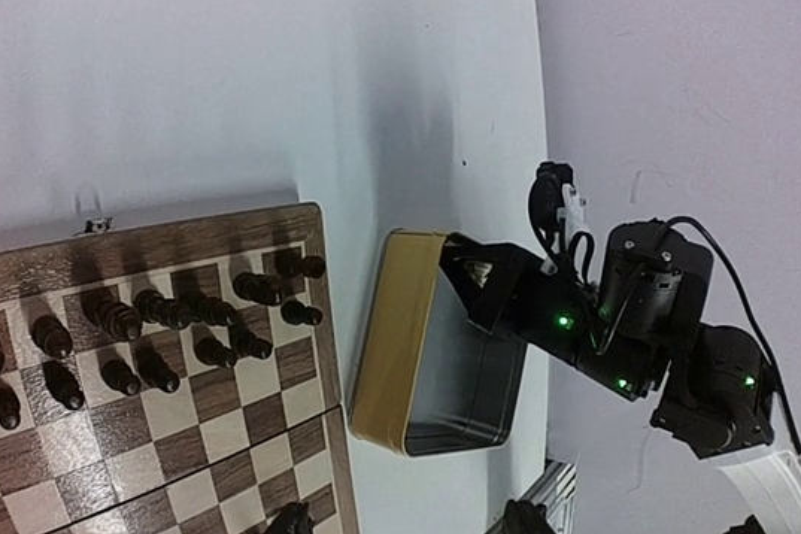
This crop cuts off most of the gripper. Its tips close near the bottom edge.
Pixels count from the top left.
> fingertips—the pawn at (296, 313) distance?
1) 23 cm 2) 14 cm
1)
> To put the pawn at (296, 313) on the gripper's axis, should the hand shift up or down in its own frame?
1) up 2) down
2)
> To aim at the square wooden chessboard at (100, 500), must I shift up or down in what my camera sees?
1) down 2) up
1)
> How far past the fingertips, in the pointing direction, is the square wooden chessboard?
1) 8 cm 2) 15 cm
1)
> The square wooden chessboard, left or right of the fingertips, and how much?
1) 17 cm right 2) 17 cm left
2)
